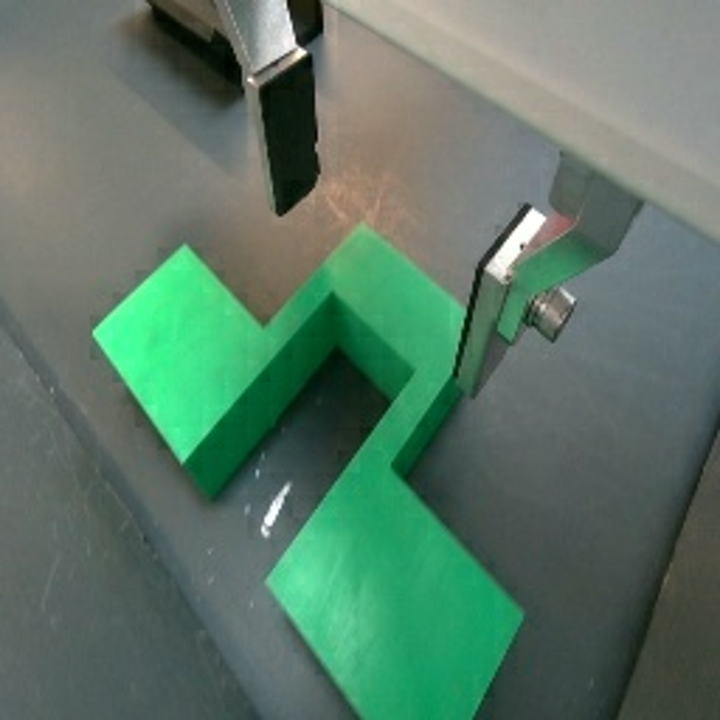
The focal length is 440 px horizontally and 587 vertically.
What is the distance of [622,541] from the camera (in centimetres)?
15.7

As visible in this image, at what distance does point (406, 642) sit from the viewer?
12.0cm

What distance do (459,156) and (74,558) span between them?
224mm

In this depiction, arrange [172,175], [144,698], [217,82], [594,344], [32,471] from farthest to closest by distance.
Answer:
1. [217,82]
2. [172,175]
3. [594,344]
4. [32,471]
5. [144,698]

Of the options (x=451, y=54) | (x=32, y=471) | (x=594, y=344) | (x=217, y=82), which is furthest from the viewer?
(x=217, y=82)

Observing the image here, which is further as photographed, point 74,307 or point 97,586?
point 74,307

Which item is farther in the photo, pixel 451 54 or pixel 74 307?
pixel 74 307

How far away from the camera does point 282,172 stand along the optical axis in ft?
0.536

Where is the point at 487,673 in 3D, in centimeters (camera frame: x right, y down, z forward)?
(3.6, 6.3, 11.6)

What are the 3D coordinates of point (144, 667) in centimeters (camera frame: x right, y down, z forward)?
(-6.0, 6.7, 12.5)

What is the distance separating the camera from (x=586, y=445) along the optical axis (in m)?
0.172

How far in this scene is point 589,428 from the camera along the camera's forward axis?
0.175 m

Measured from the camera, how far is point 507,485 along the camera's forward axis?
6.59 inches

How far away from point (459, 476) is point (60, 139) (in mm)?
271

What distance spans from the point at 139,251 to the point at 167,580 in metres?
0.131

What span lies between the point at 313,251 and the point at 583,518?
14.6cm

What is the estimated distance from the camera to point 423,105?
26.1 cm

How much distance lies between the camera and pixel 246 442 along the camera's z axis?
0.170 m

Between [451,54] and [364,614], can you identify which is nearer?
[451,54]

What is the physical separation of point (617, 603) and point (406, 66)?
0.247m

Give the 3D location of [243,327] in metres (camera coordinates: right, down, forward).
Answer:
(-0.041, -0.009, 0.164)

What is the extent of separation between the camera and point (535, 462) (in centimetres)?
17.1

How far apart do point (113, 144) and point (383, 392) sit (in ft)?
0.657
